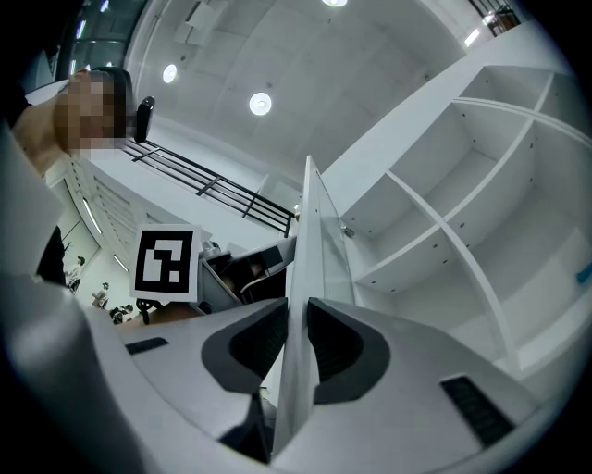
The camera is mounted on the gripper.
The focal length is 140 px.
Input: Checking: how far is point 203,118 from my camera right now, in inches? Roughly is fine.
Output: 112 in
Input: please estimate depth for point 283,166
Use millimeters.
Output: 4058 mm
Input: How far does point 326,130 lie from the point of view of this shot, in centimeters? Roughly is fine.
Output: 348 cm
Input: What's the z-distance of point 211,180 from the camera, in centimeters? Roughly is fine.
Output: 219 cm
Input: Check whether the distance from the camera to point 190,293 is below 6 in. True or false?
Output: true
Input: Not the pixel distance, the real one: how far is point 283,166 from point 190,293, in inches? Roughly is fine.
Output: 178 in
